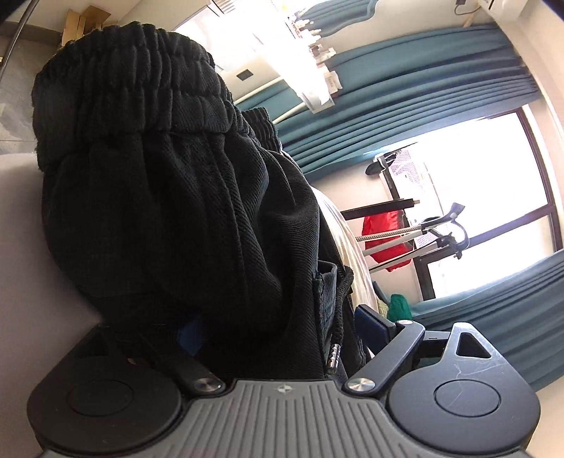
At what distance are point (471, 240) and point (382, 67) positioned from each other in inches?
56.30

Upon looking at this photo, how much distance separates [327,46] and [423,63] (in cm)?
72.0

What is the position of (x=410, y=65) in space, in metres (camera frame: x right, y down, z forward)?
(0.894, -1.307, 1.403)

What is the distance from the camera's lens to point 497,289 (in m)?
1.392

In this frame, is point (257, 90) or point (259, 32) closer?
point (259, 32)

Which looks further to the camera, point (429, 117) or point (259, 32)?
point (429, 117)

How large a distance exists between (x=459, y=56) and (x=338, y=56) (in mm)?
972

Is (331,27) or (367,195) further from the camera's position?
(367,195)

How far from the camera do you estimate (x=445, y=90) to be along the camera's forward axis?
1.359 meters

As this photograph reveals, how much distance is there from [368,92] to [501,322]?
6.397 feet

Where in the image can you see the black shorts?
(169,197)

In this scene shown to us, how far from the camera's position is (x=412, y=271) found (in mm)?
1775

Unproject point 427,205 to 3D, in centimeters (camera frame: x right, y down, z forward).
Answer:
(107.3, -31.3, 177.9)

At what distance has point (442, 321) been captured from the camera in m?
1.582

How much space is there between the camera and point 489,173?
61.21 inches

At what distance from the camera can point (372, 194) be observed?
5.733ft

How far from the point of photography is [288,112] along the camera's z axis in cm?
161.3

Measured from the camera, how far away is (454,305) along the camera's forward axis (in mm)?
1527
